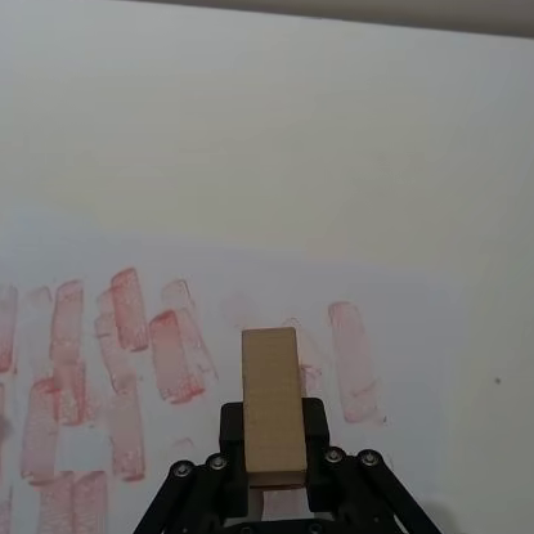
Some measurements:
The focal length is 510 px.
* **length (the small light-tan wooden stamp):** 0.05 m.
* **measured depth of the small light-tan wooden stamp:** 0.15 m.
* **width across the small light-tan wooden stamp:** 0.02 m.
